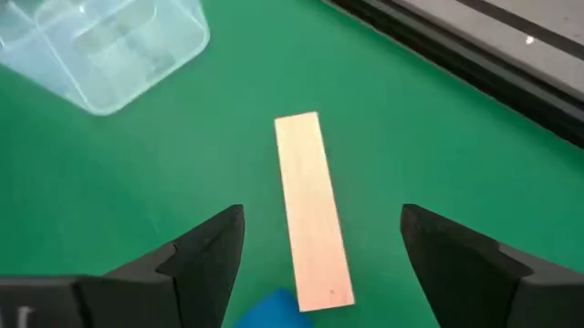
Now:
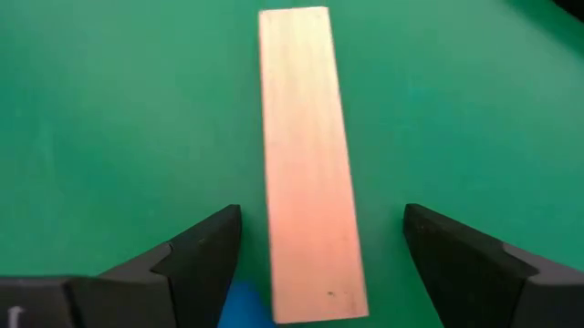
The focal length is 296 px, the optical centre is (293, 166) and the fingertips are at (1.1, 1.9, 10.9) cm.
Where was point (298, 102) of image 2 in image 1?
[303, 173]
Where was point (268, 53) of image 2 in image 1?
[281, 144]
